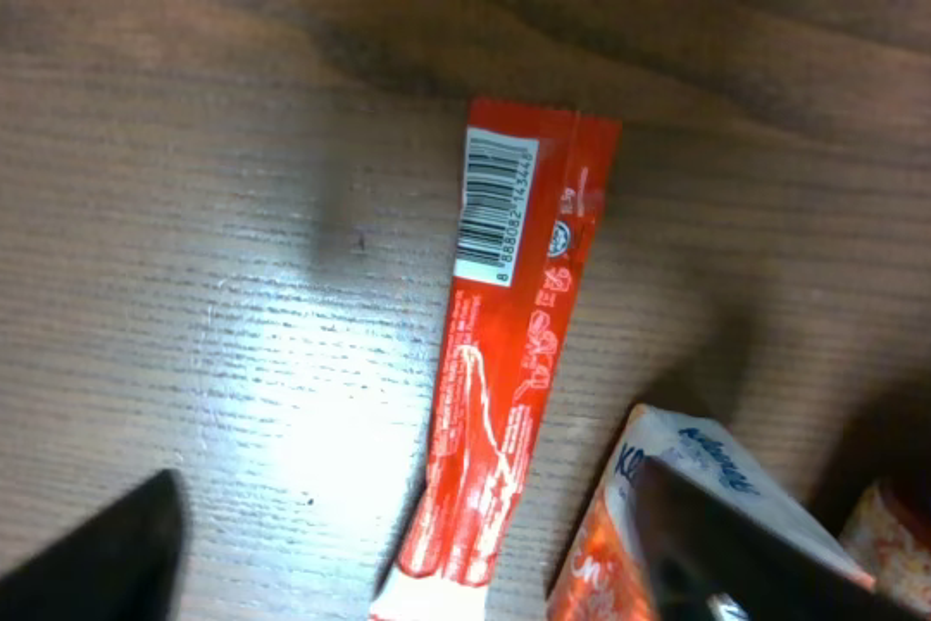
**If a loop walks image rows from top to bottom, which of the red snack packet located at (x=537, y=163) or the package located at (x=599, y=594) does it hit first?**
the red snack packet

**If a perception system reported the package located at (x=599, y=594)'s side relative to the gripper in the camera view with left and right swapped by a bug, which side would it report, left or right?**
left

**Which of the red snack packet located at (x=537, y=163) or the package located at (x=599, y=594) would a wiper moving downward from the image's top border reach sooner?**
the red snack packet

